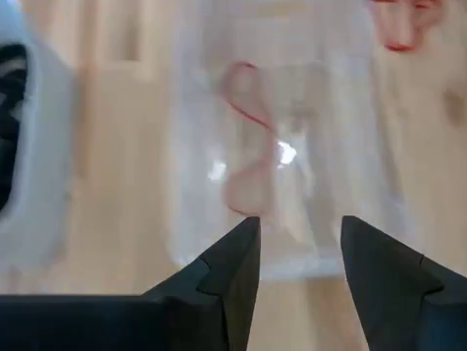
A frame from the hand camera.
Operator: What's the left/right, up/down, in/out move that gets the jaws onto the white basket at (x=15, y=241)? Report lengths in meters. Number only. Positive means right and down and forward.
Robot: [-0.181, +0.054, +0.081]
